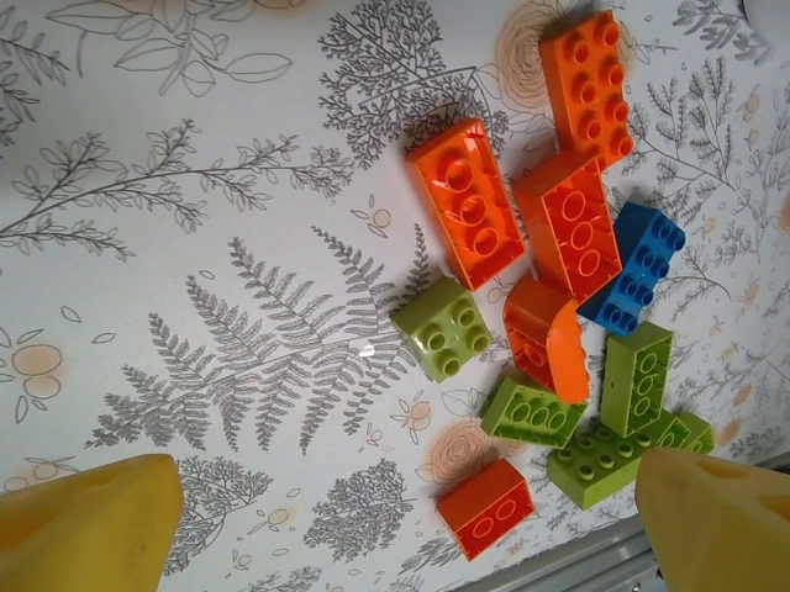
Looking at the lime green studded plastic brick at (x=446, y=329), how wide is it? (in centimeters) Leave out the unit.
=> 3.2
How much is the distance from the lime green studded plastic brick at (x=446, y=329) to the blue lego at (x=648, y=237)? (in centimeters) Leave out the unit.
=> 12.0
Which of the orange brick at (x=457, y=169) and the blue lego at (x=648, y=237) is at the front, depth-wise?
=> orange brick
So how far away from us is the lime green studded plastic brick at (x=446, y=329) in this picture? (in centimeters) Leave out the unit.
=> 19.9
